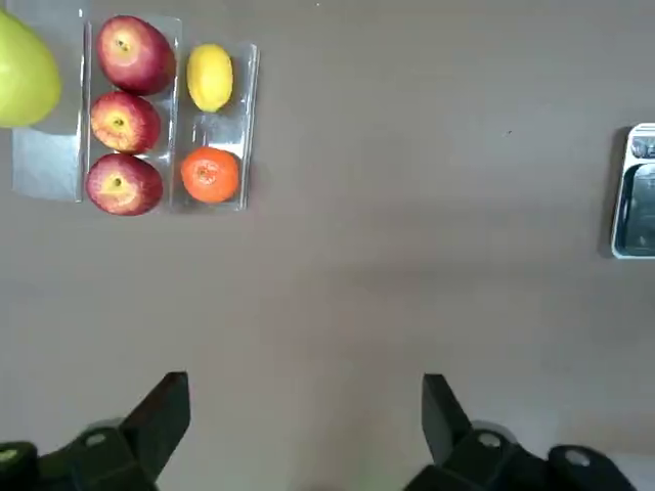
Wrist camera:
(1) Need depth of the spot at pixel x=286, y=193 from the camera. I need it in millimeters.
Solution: 610 millimeters
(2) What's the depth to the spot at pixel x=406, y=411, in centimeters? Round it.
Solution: 68 centimeters
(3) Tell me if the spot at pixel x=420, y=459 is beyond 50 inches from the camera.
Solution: no
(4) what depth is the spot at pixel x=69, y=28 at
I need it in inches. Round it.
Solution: 17 inches
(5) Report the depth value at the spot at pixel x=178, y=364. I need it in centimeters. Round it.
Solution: 66 centimeters
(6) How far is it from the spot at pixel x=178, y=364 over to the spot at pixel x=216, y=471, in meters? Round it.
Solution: 0.21 meters
